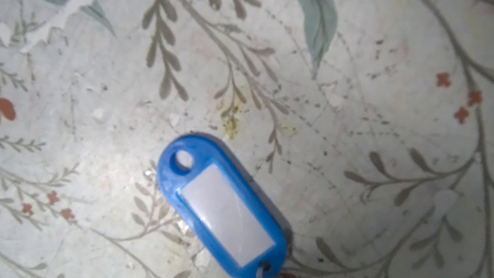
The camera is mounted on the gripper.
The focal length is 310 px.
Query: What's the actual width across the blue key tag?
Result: Approx. 2.2 cm
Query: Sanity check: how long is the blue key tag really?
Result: Approx. 5.0 cm
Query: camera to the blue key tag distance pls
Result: Approx. 9.2 cm
